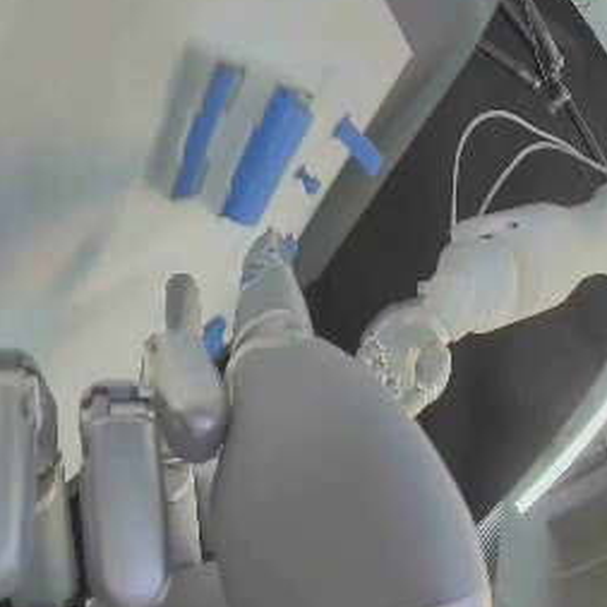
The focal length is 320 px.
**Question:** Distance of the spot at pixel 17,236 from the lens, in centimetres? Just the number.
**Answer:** 8.3

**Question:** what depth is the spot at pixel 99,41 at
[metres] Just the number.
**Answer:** 0.073

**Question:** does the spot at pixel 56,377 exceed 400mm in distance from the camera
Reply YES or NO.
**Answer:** NO

